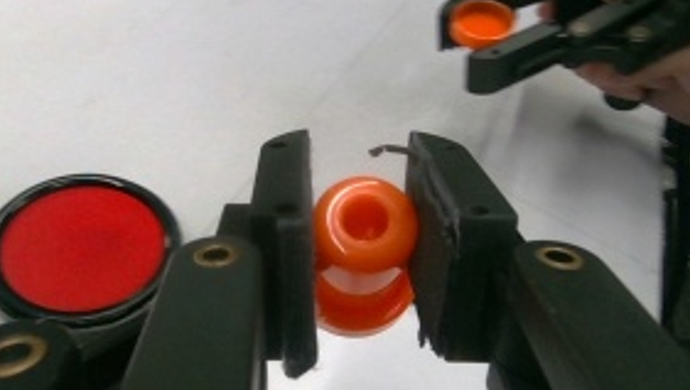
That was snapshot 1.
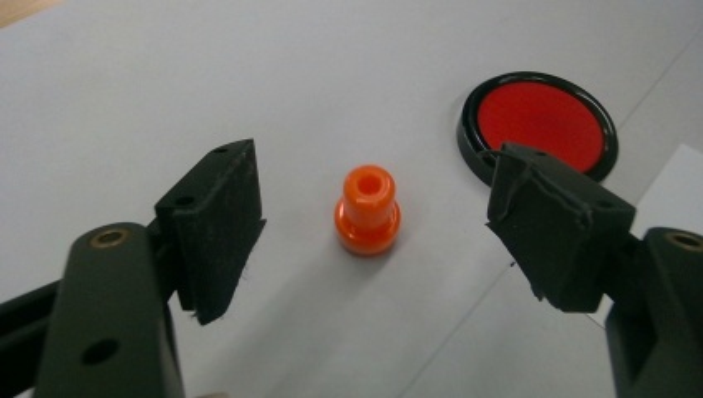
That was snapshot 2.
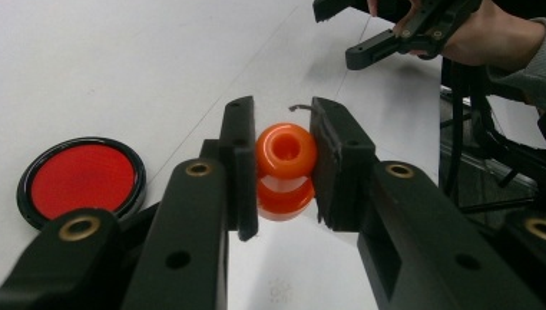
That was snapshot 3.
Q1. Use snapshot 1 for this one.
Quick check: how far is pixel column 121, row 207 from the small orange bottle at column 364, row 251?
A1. 14.0cm

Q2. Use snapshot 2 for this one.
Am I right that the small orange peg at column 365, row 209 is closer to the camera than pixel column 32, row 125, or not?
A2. yes

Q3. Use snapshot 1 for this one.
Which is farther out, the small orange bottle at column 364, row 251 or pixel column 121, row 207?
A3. pixel column 121, row 207

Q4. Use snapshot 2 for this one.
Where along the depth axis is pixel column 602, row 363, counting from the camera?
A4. 12.7cm

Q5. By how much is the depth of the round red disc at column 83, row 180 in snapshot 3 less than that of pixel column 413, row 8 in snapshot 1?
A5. 21.5cm

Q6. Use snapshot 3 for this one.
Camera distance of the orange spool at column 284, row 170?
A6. 10.0cm

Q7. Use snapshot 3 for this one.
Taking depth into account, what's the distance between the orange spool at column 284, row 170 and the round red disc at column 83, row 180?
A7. 14.3cm

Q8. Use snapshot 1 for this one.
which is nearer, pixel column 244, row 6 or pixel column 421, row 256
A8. pixel column 421, row 256

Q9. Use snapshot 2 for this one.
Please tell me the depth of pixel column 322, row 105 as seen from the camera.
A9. 18.4cm

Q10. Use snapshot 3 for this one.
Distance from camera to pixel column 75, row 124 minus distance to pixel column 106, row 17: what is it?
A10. -8.2cm

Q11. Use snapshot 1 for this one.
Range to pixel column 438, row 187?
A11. 8.8cm

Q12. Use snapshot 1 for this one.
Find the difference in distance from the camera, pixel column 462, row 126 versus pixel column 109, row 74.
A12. 4.9cm

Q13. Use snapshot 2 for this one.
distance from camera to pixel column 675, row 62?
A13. 19.8cm

